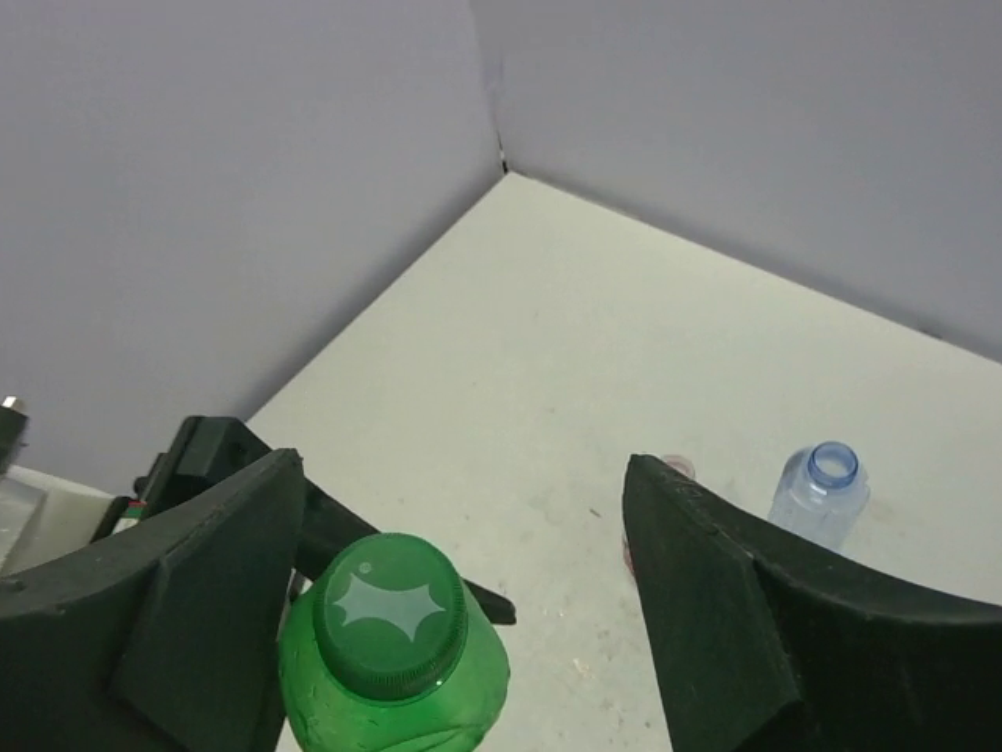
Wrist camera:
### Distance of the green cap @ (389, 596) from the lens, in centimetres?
13.3 centimetres

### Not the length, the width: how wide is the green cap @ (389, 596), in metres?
0.029 metres

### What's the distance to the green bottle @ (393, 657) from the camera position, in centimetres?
12.7 centimetres

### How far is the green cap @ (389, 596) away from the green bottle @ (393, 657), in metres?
0.011 metres

